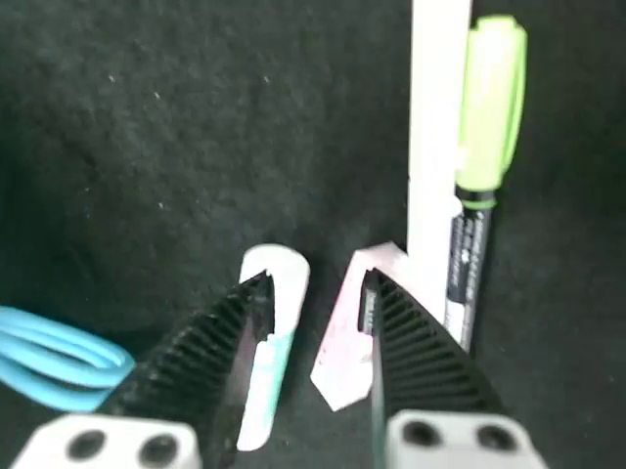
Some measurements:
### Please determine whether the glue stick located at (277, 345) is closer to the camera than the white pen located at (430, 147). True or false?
False.

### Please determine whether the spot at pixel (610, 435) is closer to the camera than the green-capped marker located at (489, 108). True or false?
False.

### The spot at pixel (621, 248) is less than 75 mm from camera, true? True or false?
False.

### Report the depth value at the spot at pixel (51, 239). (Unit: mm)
About 147 mm.

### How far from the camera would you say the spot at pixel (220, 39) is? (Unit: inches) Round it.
About 4 in.

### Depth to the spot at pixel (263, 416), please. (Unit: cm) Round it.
About 15 cm.

